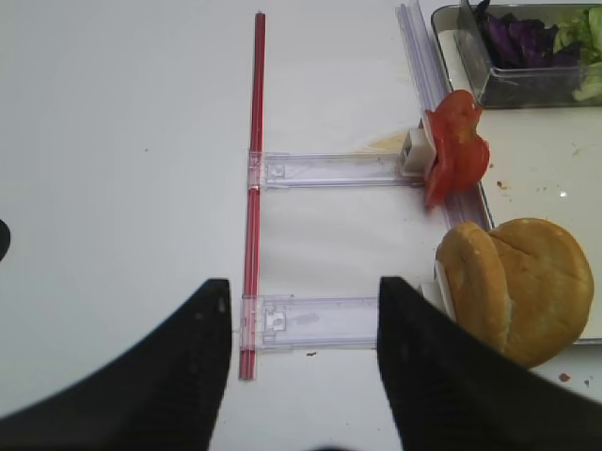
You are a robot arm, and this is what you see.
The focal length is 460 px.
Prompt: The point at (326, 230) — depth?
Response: It's roughly 14.7 inches from the lens.

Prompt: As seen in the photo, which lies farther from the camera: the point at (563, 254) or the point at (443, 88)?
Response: the point at (443, 88)

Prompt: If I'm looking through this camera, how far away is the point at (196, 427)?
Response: 3.4 inches or so.

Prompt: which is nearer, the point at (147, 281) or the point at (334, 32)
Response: The point at (147, 281) is closest.

